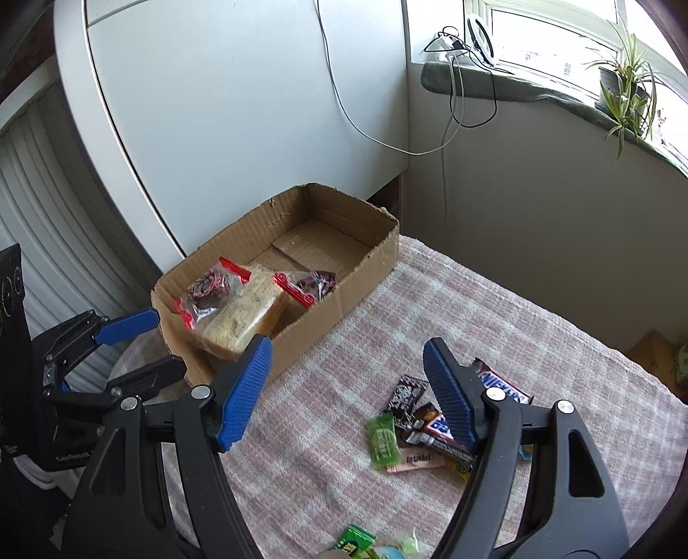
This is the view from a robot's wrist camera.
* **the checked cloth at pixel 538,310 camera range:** 9.8 in
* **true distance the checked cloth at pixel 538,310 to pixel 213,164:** 17.6 in
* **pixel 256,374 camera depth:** 3.8 in
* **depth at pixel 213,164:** 11.9 in
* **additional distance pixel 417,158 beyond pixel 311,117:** 11.0 in
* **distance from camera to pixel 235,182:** 13.5 in
